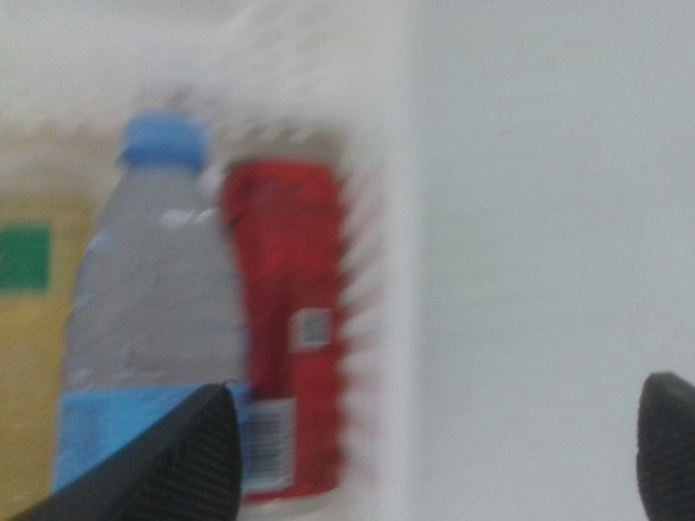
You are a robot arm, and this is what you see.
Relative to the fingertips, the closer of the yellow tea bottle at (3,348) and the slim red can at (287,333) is the slim red can.
